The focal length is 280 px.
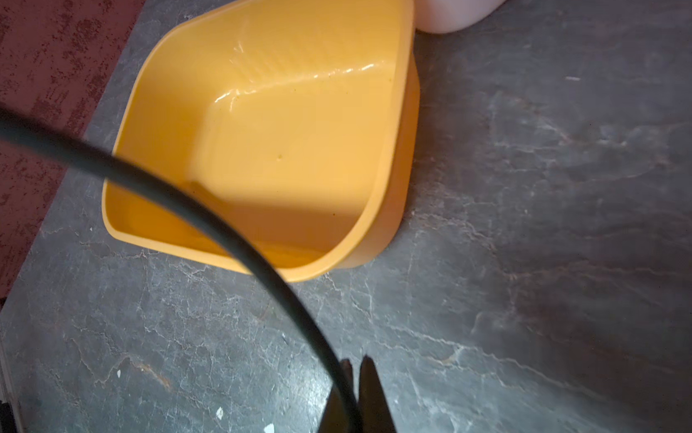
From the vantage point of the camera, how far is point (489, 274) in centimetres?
14.7

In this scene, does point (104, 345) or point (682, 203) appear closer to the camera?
point (682, 203)

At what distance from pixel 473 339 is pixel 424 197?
78 mm

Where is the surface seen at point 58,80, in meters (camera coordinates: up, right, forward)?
(0.202, -0.455, 0.453)

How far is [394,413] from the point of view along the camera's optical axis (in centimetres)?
15.4

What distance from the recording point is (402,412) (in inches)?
6.01

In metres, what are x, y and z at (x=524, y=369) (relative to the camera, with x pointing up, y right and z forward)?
(-0.068, 0.085, 0.132)

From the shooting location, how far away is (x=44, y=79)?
44.2 centimetres

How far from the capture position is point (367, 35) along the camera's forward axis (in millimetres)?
182

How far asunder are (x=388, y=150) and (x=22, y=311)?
1.929 feet

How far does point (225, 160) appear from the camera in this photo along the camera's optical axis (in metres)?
0.266

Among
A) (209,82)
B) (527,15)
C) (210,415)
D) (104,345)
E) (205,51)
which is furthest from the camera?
(104,345)

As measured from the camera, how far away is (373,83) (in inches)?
7.91

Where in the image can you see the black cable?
(233, 237)

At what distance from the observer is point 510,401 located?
0.432 feet

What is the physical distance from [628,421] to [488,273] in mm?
73

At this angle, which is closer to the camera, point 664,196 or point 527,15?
point 664,196

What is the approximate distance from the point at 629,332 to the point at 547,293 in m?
0.031
